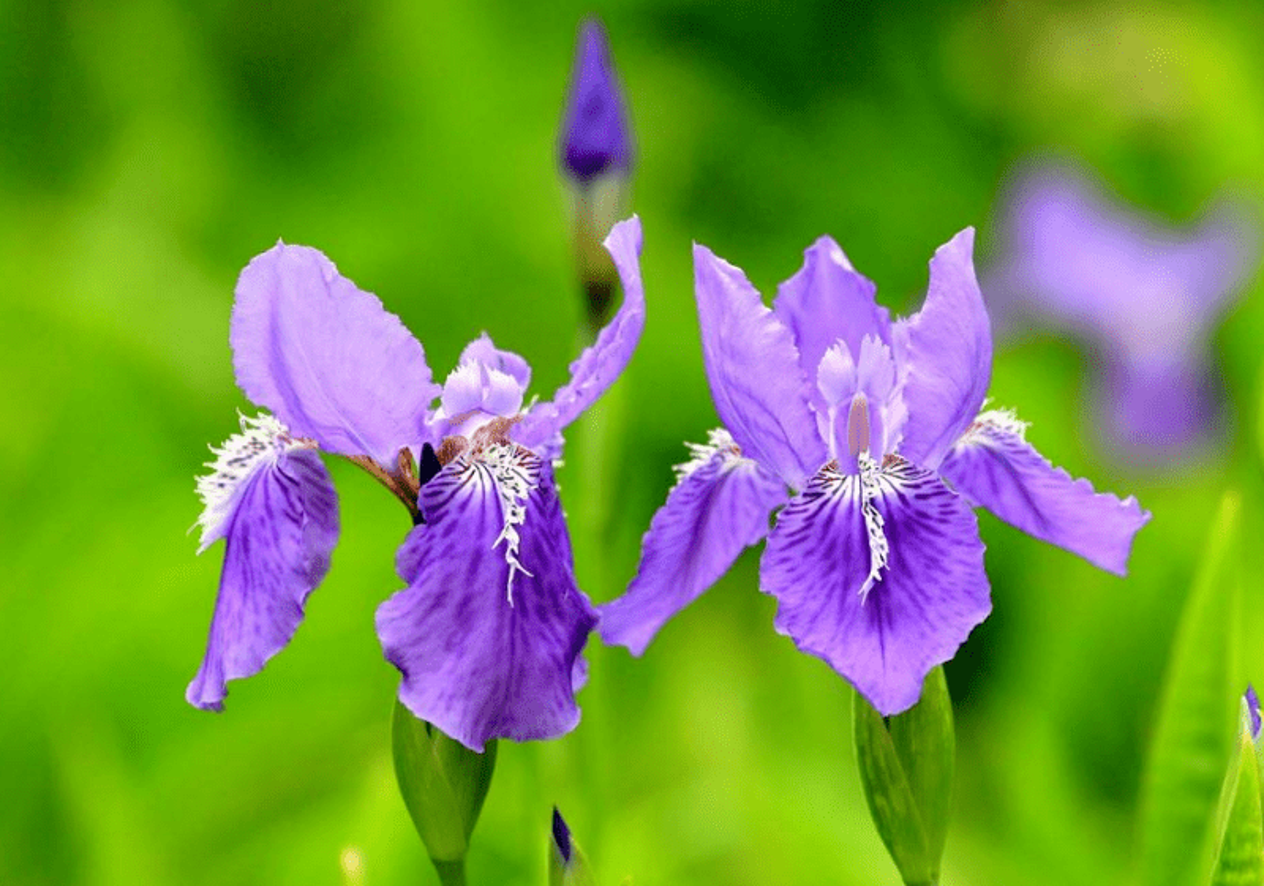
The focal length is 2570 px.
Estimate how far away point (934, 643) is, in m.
0.379
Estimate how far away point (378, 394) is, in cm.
40.2
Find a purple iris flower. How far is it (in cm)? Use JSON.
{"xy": [857, 471], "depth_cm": 40.7}
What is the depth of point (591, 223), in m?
0.559
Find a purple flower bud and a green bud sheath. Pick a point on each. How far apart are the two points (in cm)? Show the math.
Purple flower bud: pixel (594, 112), depth ≈ 55.5 cm
Green bud sheath: pixel (441, 788), depth ≈ 40.2 cm
Gap across the image ≈ 12.7 cm
Depth gap = 55.5 − 40.2 = 15.3 cm
Total distance = √(gap across the image² + depth gap²) = √(12.7² + 15.3²) = 19.9 cm
